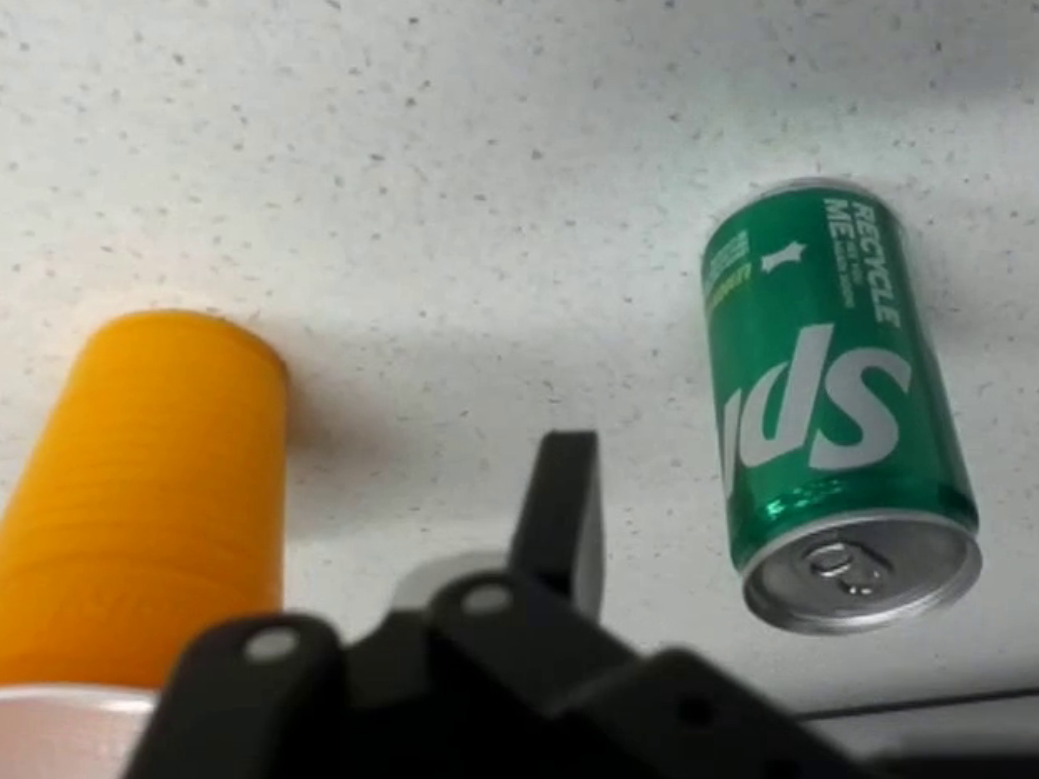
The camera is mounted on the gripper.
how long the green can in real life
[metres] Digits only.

0.111

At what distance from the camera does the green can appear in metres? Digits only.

0.259

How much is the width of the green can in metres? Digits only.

0.053

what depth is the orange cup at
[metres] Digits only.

0.276

